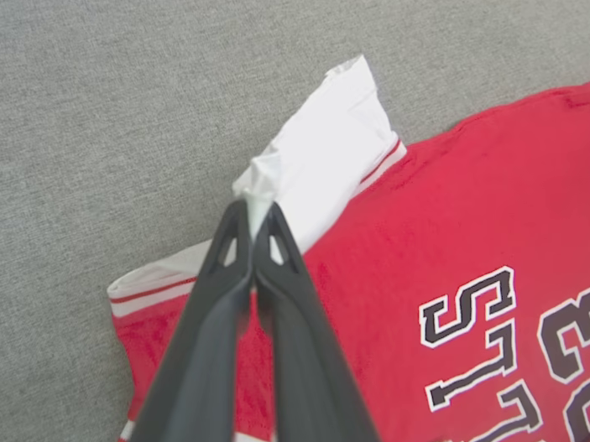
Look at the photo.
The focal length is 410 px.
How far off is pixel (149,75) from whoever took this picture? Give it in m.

~0.213 metres

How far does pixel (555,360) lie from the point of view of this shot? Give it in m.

~0.259 metres

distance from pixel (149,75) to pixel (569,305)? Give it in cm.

~28.1 centimetres

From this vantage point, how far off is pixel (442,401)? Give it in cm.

~22.8 centimetres

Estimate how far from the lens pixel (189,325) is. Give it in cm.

~6.9 centimetres

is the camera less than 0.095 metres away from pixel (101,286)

no

